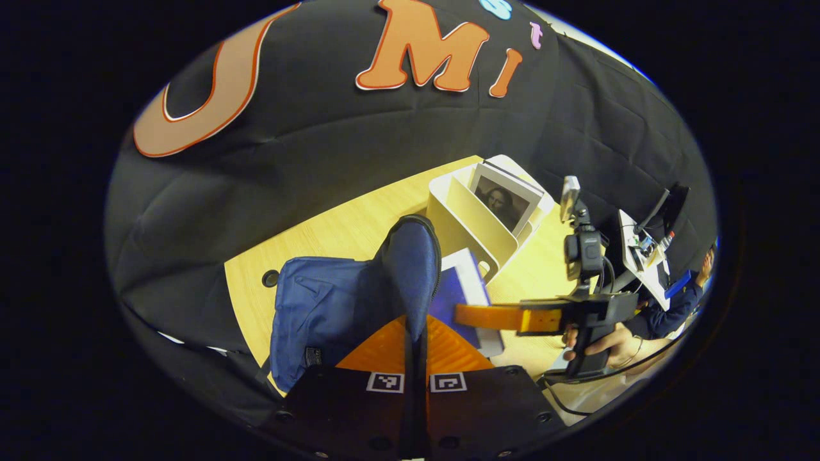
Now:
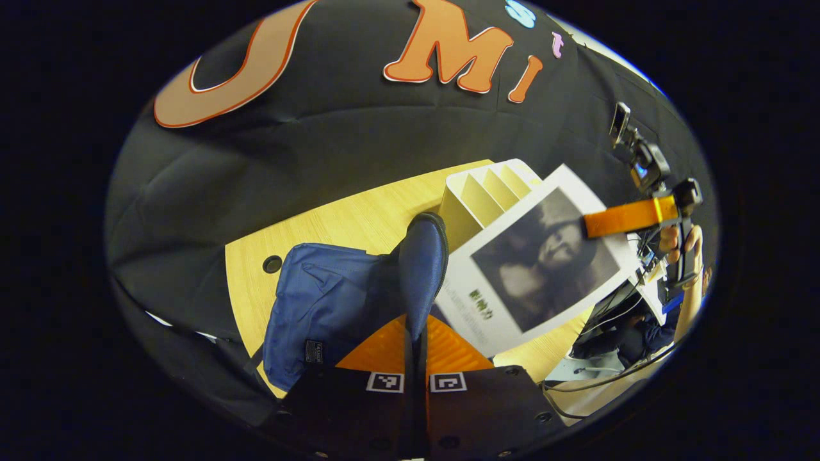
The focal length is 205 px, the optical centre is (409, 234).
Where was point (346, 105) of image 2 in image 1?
[323, 119]
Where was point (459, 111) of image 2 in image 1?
[439, 112]
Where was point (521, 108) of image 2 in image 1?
[503, 102]
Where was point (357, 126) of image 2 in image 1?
[337, 138]
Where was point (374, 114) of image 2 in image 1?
[352, 125]
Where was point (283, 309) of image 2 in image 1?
[283, 320]
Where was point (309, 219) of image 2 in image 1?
[301, 232]
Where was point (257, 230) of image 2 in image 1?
[252, 247]
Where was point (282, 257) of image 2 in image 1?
[278, 271]
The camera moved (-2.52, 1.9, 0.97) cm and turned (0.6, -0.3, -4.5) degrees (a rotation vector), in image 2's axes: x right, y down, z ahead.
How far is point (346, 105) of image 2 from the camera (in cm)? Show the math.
Match in image 1: (323, 119)
Lens distortion: too large to triangulate
Estimated depth ≈ 31.5 cm
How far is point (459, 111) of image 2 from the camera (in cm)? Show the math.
Match in image 1: (439, 112)
Lens distortion: too large to triangulate
Estimated depth ≈ 49.2 cm
